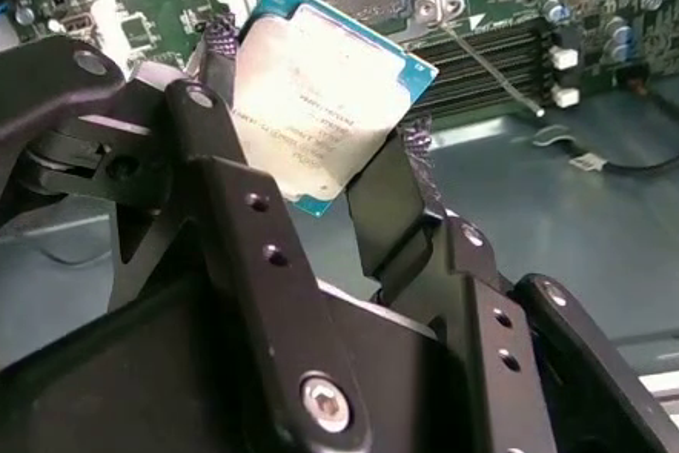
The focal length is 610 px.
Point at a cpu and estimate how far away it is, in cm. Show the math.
Location: (324, 100)
Edge pixels: (236, 60), (381, 146)
Apparent size = sqrt((381 - 236)^2 + (146 - 60)^2) = 169 px
Physical size: about 4.2 cm
Distance = focal length * physical size / apparent size = 610 * 4.2 / 169 = 15.2 cm
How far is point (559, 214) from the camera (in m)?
0.242
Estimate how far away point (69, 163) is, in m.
0.102
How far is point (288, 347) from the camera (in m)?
0.065
